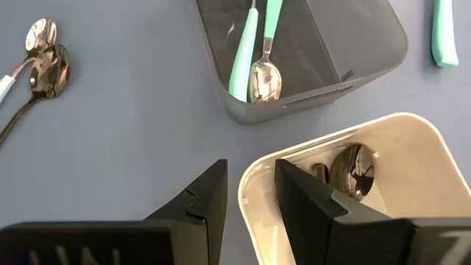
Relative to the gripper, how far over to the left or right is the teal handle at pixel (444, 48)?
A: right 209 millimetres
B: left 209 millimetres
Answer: A: right 209 millimetres
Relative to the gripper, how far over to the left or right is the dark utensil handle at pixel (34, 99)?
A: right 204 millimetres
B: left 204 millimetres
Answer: B: left 204 millimetres
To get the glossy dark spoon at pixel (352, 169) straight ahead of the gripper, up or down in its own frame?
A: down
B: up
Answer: A: down
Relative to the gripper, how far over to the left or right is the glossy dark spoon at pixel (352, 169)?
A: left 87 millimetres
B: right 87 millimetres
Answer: B: right 87 millimetres
